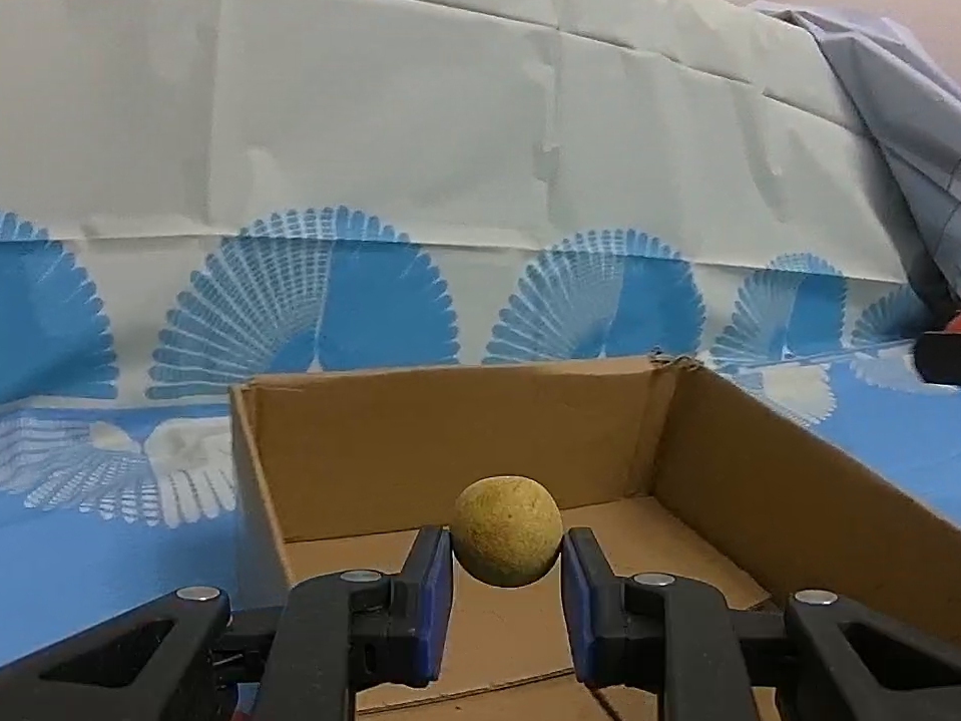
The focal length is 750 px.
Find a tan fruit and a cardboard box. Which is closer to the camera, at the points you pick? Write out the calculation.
Tan fruit: pixel (506, 524), depth ~ 14.7 cm
Cardboard box: pixel (689, 479), depth ~ 47.8 cm
Compare the depths: 14.7 < 47.8
Closer: tan fruit
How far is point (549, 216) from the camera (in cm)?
71.4
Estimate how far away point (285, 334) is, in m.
0.597
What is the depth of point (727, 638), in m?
0.086
